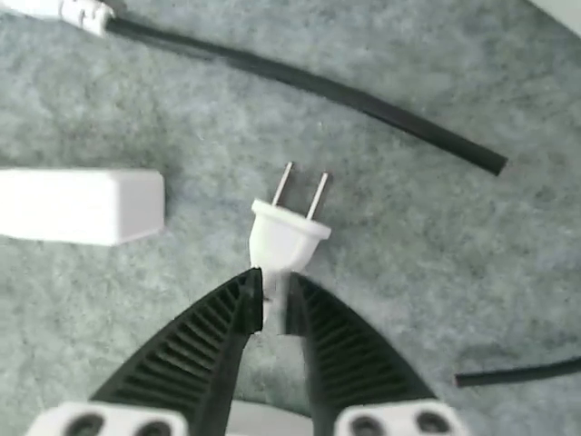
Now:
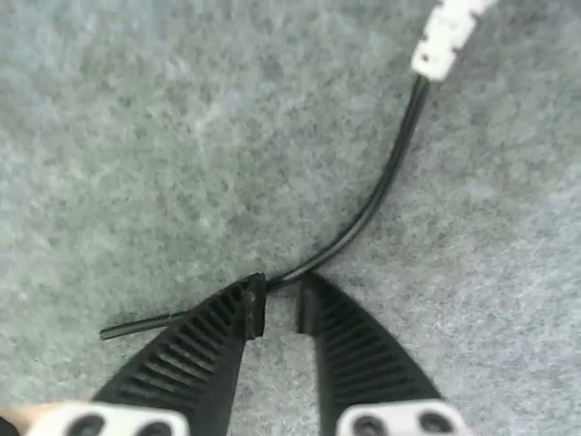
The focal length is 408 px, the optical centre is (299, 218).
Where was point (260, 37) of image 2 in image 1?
out of view
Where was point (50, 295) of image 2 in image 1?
out of view
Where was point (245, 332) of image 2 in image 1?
on the gripper
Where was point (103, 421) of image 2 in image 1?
on the gripper
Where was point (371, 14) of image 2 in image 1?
out of view
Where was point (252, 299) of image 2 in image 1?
on the gripper
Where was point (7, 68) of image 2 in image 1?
out of view
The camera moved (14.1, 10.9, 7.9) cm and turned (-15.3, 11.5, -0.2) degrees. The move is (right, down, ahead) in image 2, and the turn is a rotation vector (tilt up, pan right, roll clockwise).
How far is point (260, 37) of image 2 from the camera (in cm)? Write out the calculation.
Same point in image 1: out of view, so can't triangulate
Estimated depth ≈ 9.6 cm
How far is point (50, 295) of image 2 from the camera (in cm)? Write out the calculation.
Same point in image 1: out of view, so can't triangulate
Estimated depth ≈ 12.0 cm
